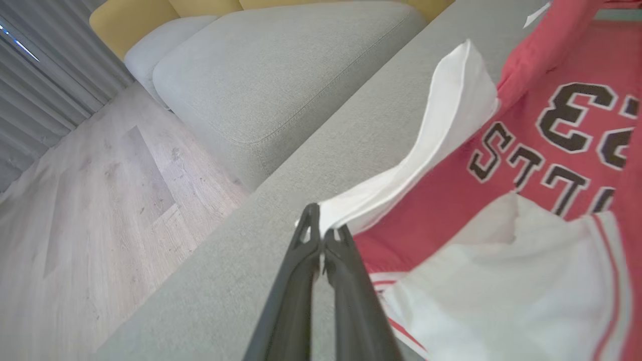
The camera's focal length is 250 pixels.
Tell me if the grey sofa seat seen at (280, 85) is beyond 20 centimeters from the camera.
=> Yes.
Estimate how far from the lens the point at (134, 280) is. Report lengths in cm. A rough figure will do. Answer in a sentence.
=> The point at (134, 280) sits 84 centimeters from the camera.
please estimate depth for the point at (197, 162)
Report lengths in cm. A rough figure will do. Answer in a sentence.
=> The distance between the lens and the point at (197, 162) is 114 centimeters.
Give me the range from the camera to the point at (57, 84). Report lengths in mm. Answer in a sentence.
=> In this image, the depth of the point at (57, 84) is roughly 2252 millimeters.
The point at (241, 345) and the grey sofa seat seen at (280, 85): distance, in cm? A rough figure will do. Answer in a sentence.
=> Between the point at (241, 345) and the grey sofa seat seen at (280, 85), the distance is 45 centimeters.
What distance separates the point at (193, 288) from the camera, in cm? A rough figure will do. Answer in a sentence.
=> Relative to the camera, the point at (193, 288) sits at a depth of 26 centimeters.
